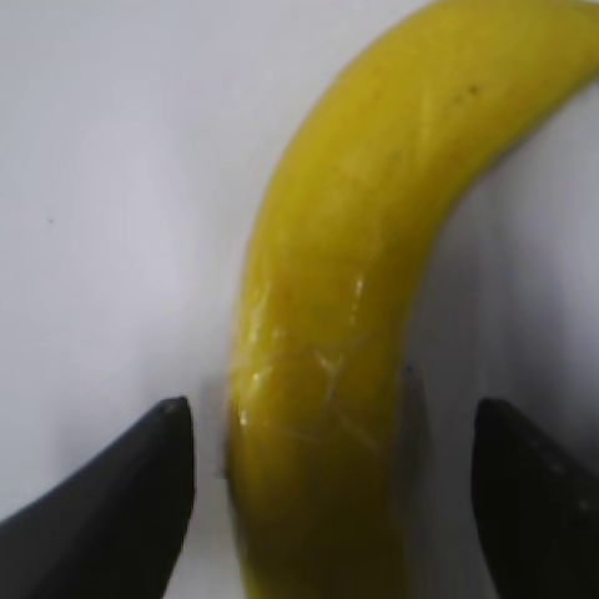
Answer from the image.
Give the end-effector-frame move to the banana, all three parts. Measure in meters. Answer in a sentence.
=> Shift 0.005 meters right, 0.052 meters up and 0.003 meters forward.
